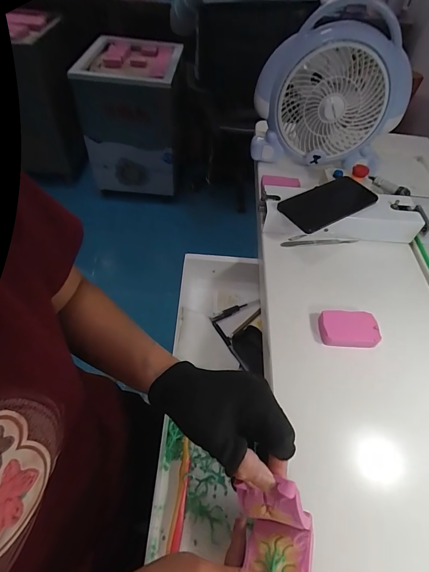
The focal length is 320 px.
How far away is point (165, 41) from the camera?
1.56 metres

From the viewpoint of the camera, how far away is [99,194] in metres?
1.75

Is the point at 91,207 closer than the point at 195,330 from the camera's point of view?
No

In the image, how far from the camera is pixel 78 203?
1760 millimetres

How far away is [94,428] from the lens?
1.468 ft

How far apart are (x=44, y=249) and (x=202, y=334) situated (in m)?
0.69

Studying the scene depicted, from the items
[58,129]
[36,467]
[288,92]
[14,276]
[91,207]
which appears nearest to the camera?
[36,467]

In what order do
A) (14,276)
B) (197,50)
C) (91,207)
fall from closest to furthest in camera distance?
1. (14,276)
2. (197,50)
3. (91,207)

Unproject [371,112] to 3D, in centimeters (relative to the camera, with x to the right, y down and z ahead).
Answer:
(28.5, -31.5, 57.5)

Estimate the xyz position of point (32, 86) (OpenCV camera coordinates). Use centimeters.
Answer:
(-81.2, -89.3, 141.5)

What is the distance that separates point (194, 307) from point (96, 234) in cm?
148.4

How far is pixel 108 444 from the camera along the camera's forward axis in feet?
1.45

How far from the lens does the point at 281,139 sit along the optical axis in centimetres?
62.8

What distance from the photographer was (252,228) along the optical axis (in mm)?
1759

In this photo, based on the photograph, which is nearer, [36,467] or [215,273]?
[36,467]

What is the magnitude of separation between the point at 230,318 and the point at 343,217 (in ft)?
0.81

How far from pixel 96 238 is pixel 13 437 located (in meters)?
1.76

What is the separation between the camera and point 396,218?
0.51m

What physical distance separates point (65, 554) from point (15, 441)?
0.24 metres

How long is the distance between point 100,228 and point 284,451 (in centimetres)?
180.5

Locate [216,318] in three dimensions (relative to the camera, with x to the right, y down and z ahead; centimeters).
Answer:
(0.4, 5.6, 54.9)

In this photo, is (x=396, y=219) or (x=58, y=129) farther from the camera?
(x=58, y=129)

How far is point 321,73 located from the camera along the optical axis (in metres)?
0.55
